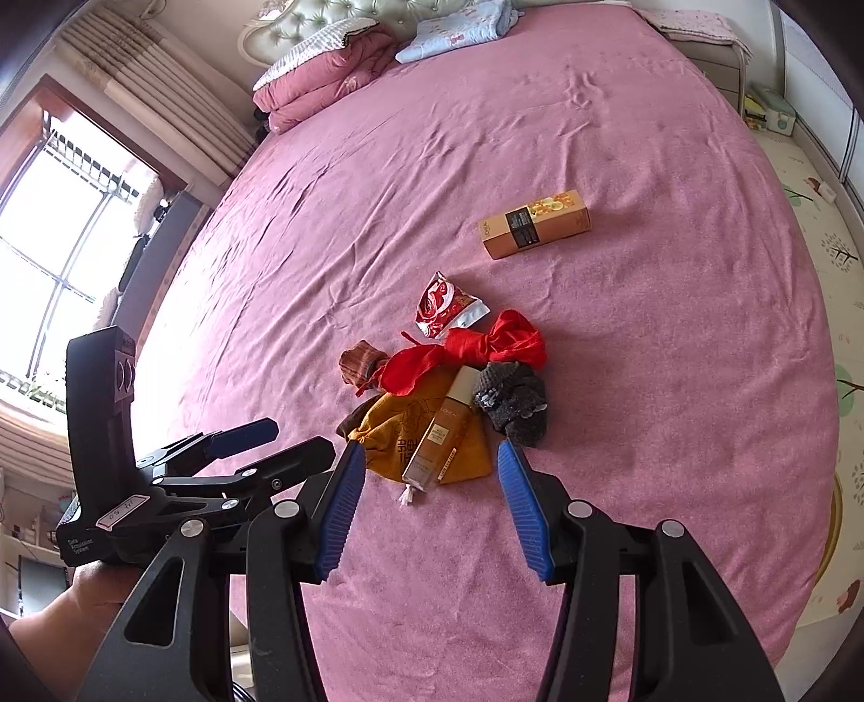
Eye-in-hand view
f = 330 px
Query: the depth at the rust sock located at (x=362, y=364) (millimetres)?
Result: From the lens, the rust sock located at (x=362, y=364) is about 361 mm away.
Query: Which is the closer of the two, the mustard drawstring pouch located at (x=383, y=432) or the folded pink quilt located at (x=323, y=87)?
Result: Comparing the mustard drawstring pouch located at (x=383, y=432) and the folded pink quilt located at (x=323, y=87), the smaller distance from the camera belongs to the mustard drawstring pouch.
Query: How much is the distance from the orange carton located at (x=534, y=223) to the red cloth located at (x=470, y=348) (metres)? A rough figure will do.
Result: The actual distance between the orange carton located at (x=534, y=223) and the red cloth located at (x=470, y=348) is close to 0.16 m.
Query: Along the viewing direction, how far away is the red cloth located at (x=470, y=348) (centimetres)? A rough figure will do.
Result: Seen from the camera, the red cloth located at (x=470, y=348) lies at a depth of 30 cm.
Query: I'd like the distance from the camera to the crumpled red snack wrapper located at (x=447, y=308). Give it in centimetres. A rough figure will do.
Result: The crumpled red snack wrapper located at (x=447, y=308) lies at roughly 35 cm from the camera.
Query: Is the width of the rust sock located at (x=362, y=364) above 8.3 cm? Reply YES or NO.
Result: NO
